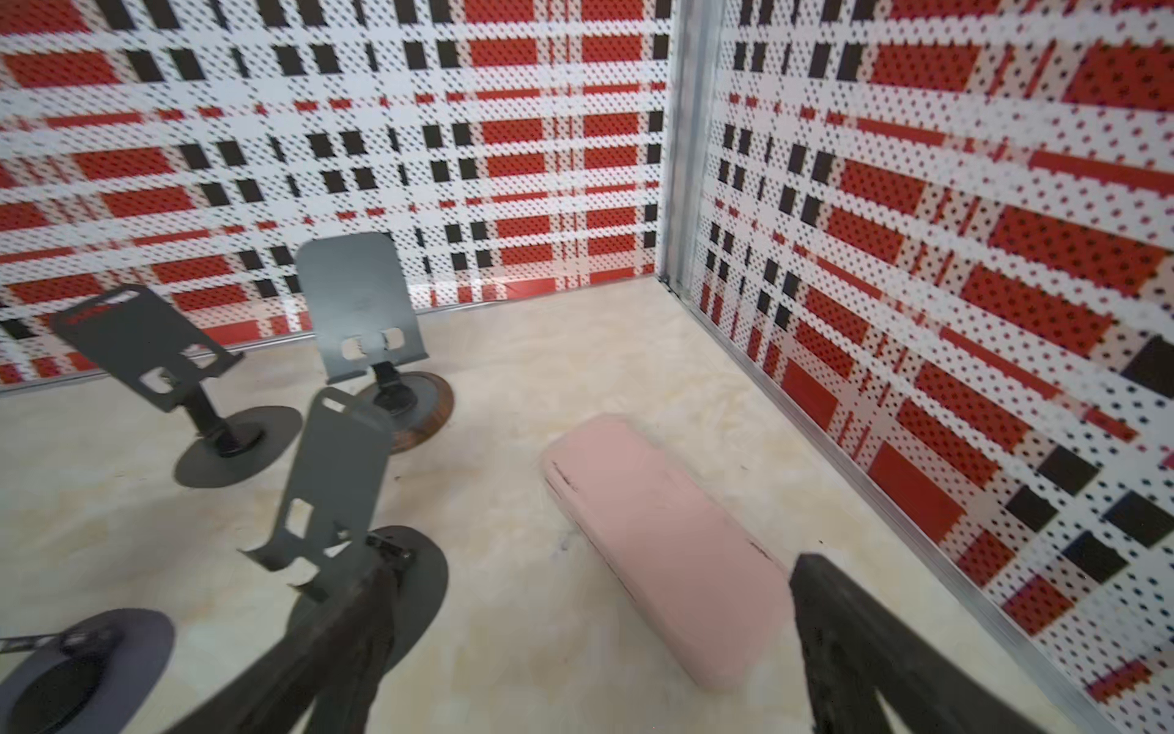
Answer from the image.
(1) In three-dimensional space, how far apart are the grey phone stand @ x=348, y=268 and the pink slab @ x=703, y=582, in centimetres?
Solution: ~30.9 centimetres
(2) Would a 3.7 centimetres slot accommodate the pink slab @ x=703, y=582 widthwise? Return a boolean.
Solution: False
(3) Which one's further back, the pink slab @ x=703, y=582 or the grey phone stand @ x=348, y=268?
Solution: The grey phone stand
